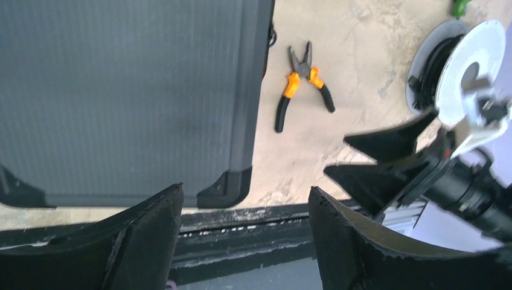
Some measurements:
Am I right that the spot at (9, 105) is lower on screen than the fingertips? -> No.
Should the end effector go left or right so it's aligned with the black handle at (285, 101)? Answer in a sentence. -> In this image, the black handle at (285, 101) sits on the gripper's right.
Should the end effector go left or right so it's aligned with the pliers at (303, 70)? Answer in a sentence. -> In this image, the pliers at (303, 70) sits on the gripper's right.
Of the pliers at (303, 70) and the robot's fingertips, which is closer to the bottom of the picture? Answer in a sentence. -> The robot's fingertips are nearer the bottom of the picture than the pliers at (303, 70).
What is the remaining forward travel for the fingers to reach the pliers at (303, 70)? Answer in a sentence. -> Measured along the approach axis, the fingertips are short of the pliers at (303, 70) by 263 mm.
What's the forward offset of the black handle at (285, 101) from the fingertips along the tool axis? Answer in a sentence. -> Counting only the direction the gripper points, the black handle at (285, 101) is ahead of the jaw tips by 235 mm.
